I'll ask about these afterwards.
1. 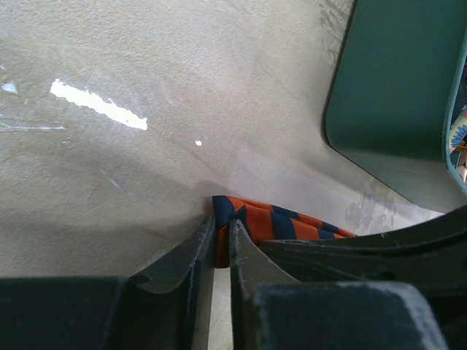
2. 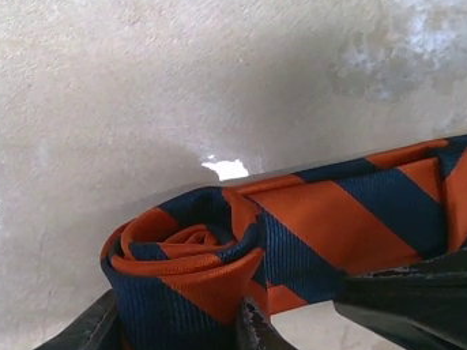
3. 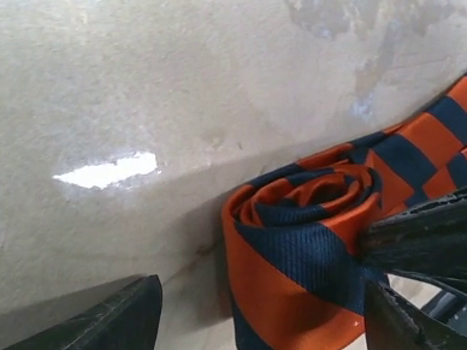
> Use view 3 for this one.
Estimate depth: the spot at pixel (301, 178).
0.176 metres
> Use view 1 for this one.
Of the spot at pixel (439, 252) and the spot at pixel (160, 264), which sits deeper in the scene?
The spot at pixel (439, 252)
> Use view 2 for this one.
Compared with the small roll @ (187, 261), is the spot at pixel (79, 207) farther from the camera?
Yes
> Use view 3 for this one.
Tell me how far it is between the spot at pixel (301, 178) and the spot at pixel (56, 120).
0.087 metres
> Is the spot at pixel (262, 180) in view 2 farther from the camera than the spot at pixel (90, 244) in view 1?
Yes
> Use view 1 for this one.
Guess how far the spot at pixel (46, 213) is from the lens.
0.108 metres
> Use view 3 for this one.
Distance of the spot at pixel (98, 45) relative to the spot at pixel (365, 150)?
0.123 metres
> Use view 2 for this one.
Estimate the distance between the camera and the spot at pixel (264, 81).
0.184 metres
